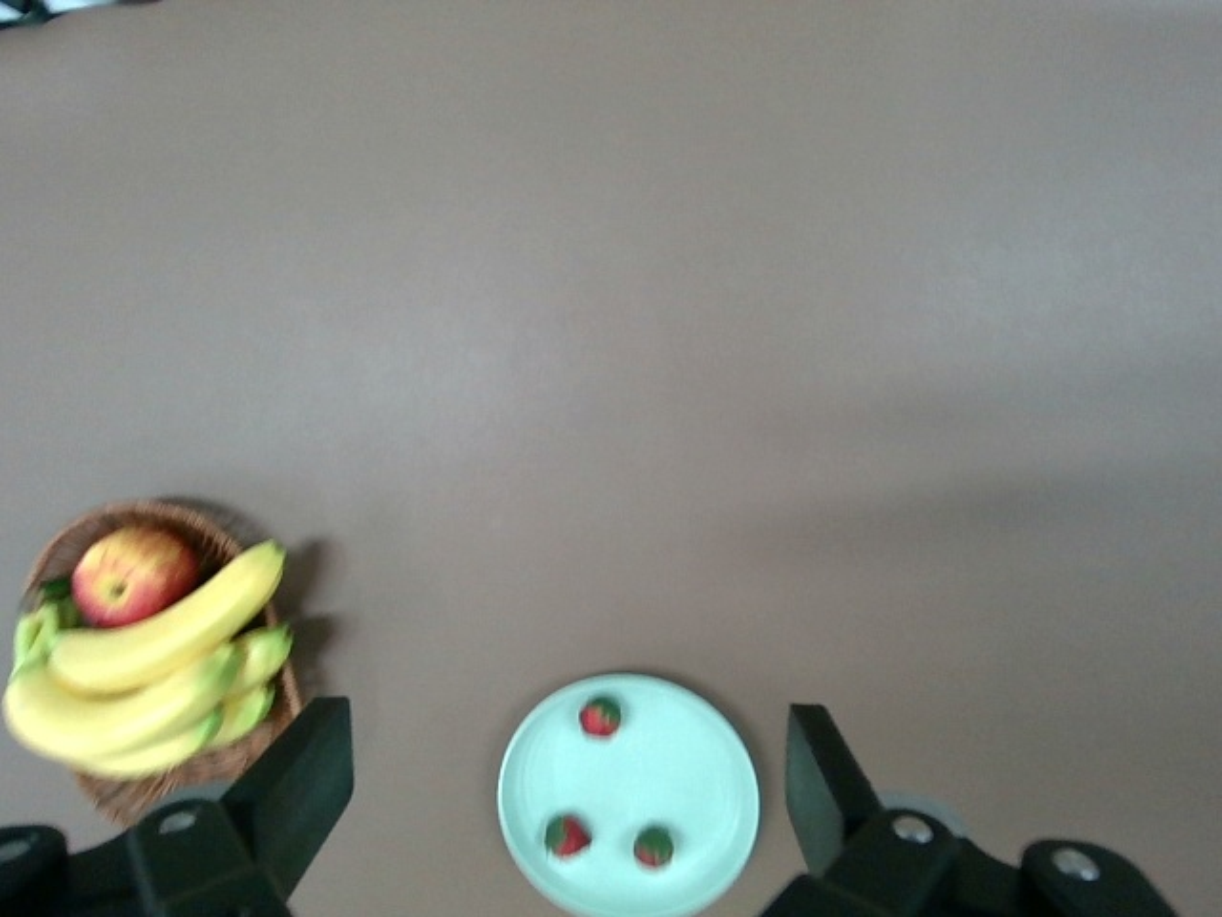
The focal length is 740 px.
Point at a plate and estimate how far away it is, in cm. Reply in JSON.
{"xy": [673, 768], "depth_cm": 57.6}
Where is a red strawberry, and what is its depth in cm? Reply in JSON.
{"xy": [566, 835], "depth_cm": 57.4}
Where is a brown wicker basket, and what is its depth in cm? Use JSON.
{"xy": [121, 801], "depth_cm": 59.3}
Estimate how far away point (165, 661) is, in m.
0.51
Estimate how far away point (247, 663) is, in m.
0.53
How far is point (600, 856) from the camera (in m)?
0.59
